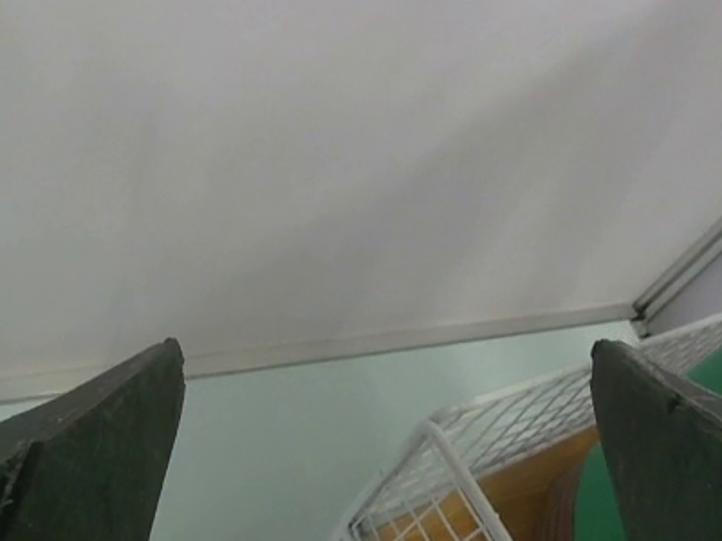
the spot at pixel x=594, y=92 distance from lens ... 23.4 inches
estimated depth of the spot at pixel x=379, y=215 ... 25.0 inches
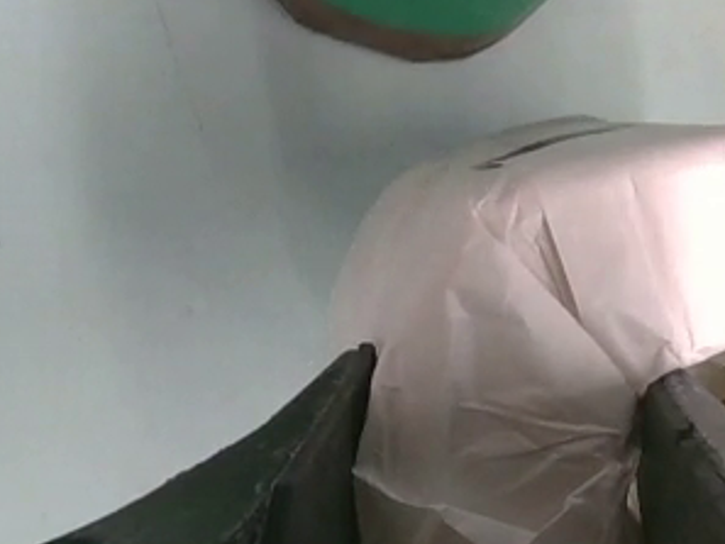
the spot at pixel x=10, y=169 distance from lens ... 10.9 inches
estimated depth of the spot at pixel x=665, y=515 ... 4.4 inches
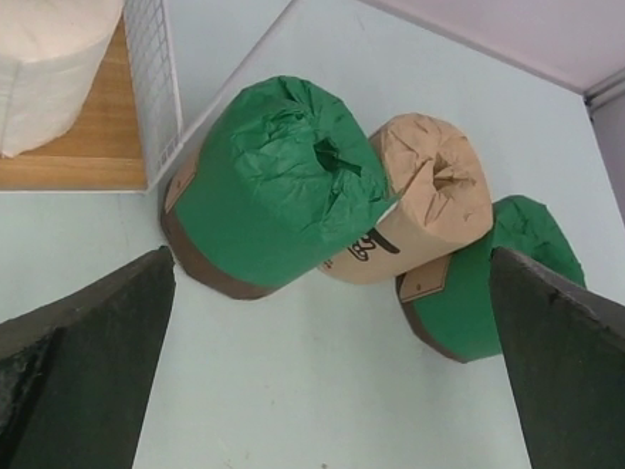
the spot at pixel x=466, y=265 distance from lens ... 16.2 inches
estimated depth of the spot at pixel x=131, y=213 ... 14.9 inches
